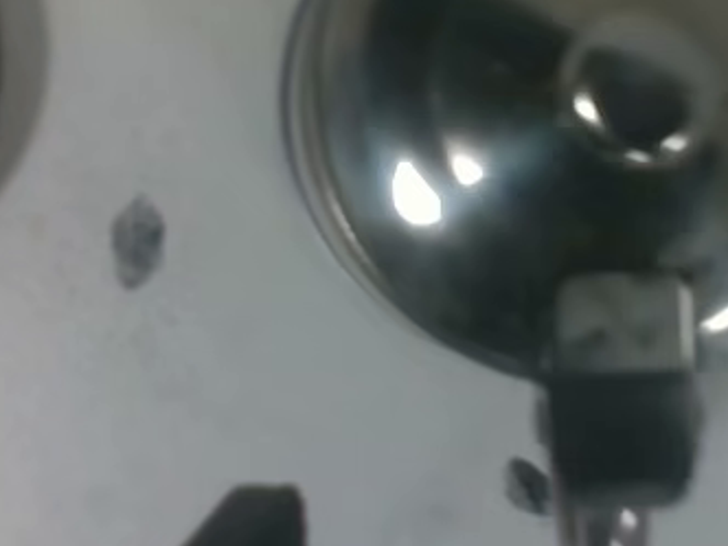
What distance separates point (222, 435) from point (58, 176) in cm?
5.6

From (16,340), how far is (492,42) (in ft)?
0.432

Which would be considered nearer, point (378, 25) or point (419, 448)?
point (378, 25)

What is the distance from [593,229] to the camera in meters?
0.159

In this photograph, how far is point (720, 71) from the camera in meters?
0.155

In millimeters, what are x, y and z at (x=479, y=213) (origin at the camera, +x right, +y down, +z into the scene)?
(14, -7, 161)

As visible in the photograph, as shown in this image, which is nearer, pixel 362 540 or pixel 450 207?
pixel 450 207

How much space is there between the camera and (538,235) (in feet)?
0.526

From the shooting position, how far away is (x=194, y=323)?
0.826 feet

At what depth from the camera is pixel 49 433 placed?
25.4cm

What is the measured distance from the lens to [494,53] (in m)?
0.155

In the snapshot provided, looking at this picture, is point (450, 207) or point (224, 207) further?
point (224, 207)

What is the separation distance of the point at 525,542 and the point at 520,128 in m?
0.120

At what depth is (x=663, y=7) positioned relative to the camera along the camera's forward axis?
15.3cm

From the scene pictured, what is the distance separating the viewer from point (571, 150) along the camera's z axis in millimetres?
156

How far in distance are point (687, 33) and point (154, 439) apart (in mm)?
139

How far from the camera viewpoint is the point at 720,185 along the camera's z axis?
159 millimetres

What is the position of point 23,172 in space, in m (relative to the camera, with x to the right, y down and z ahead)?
(-0.062, -0.019, 0.250)

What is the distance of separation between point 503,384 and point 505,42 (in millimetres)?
109

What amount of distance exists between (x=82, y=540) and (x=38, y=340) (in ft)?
0.123

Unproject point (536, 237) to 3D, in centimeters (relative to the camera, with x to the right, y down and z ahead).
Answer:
(2.1, -0.4, 16.1)
